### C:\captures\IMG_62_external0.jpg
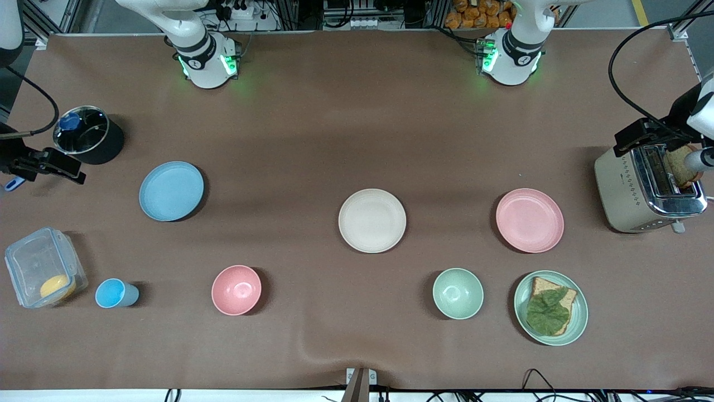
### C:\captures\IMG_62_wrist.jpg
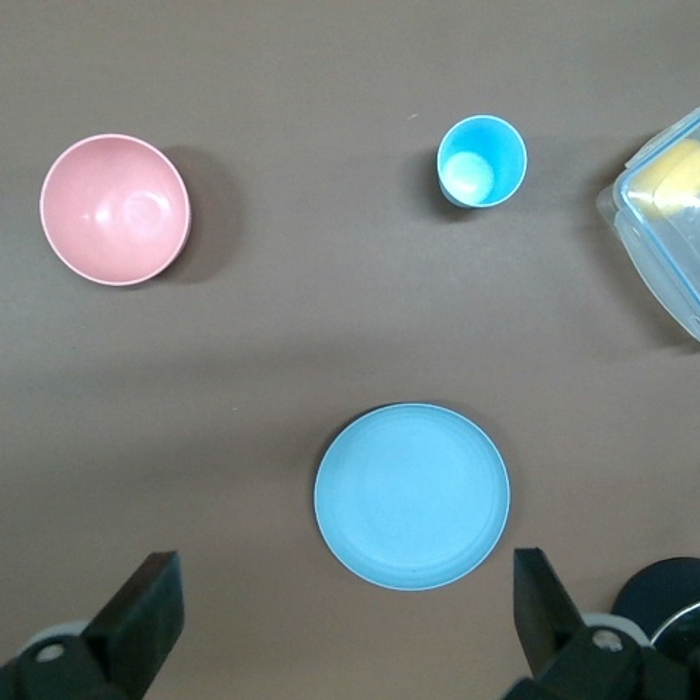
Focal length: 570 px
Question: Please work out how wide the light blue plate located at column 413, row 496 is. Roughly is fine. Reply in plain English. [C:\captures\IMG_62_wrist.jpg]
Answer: 20 cm wide.

